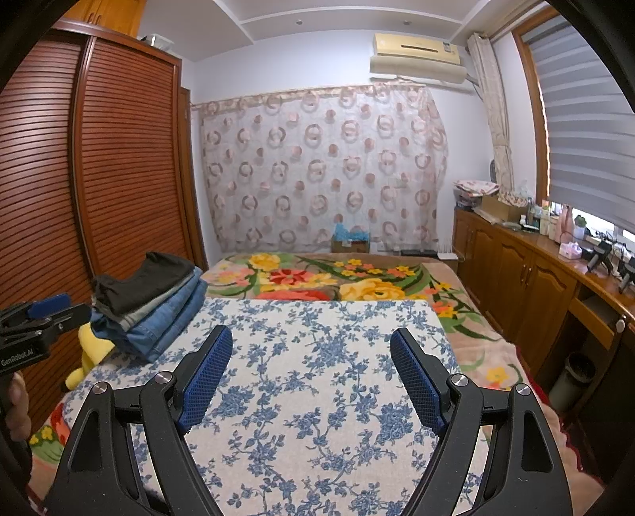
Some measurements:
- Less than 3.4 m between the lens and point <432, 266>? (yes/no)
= yes
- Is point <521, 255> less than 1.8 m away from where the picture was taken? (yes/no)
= yes
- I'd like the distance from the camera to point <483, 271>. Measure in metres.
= 1.50
